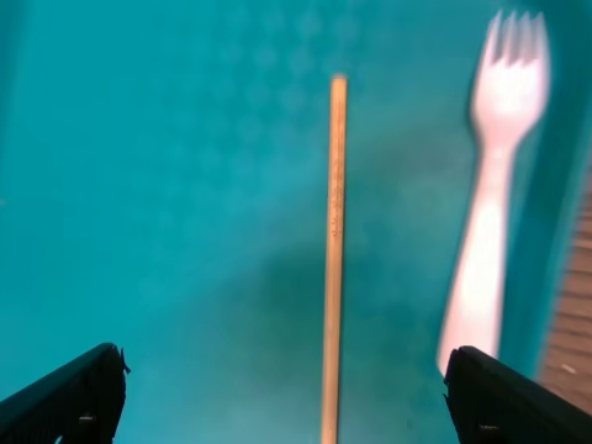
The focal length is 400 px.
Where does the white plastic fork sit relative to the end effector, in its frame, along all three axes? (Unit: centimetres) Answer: right 9.3, up 5.6, forward 10.1
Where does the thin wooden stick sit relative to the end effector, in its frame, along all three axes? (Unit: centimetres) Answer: right 2.1, down 7.2, forward 7.1
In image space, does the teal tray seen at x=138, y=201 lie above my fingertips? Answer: yes
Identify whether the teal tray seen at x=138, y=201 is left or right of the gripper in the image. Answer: left
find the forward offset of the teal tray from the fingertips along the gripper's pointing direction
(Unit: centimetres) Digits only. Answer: 12.2
